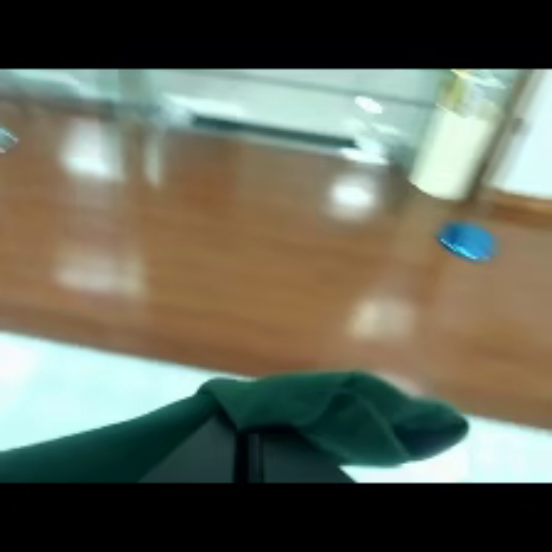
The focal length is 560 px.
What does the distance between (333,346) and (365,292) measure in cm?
15.6

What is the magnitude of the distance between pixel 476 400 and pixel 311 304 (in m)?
0.31

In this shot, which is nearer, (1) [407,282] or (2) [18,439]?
(2) [18,439]

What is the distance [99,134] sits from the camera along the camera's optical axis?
1.33 metres

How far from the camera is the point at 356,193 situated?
1.27m

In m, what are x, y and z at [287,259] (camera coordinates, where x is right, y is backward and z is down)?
(0.091, -1.085, -0.090)

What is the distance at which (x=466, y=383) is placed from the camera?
36.02 inches

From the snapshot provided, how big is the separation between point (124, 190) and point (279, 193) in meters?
0.33

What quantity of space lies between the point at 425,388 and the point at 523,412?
0.500ft

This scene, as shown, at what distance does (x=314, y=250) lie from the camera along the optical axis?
1114mm

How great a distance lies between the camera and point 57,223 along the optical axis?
1.09m

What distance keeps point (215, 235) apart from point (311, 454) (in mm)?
986

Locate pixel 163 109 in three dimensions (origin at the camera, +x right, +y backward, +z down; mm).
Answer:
(-187, -1391, -486)

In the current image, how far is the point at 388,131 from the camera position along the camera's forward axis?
1.31 metres

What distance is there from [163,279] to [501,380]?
596 millimetres

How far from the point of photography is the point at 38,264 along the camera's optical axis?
3.297 feet

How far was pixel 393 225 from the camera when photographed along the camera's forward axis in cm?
119.6

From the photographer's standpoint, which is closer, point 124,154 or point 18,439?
point 18,439

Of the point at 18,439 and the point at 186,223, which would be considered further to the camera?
the point at 186,223

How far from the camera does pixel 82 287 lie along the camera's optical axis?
979mm

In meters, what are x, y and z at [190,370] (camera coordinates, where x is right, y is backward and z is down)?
(-0.076, -0.879, 0.100)
